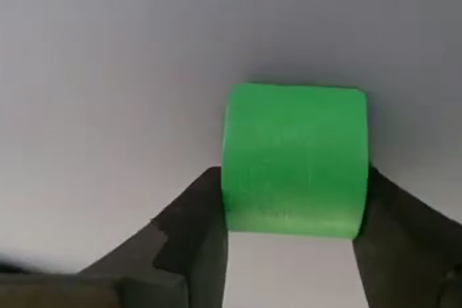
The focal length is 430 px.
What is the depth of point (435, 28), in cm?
8.9
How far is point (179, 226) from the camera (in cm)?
7.1
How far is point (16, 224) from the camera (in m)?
0.156
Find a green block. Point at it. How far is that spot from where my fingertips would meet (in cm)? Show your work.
Where the fingertips would meet: pixel (295, 188), depth ≈ 11.0 cm
Green block: pixel (295, 171), depth ≈ 9.1 cm
Ahead = object depth - fingertip depth = 9.1 - 11.0 = -1.9 cm
Right of the fingertips ≈ -0.2 cm
Down from the fingertips ≈ -0.7 cm
Distance = √(ahead² + right² + down²) = √((-1.9)² + (-0.2)² + (-0.7)²) = 2.0 cm
